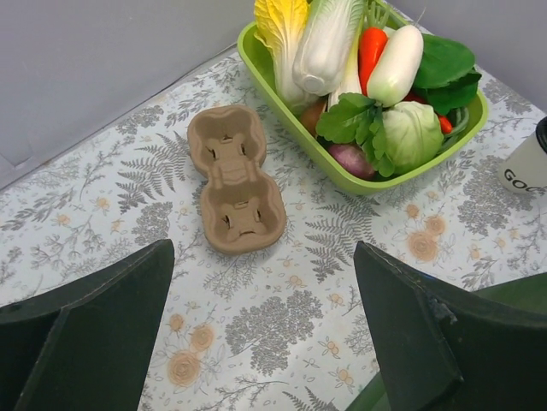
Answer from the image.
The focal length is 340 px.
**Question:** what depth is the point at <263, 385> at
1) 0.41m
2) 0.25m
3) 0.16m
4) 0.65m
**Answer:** 1

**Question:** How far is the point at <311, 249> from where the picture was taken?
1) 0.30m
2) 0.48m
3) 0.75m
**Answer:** 2

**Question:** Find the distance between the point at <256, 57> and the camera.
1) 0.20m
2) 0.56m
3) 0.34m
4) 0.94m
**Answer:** 2

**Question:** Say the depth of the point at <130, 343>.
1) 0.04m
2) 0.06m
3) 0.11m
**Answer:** 3

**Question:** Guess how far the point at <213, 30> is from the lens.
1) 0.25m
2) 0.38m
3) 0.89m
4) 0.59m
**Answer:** 4

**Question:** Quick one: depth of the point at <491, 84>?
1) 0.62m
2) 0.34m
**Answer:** 1

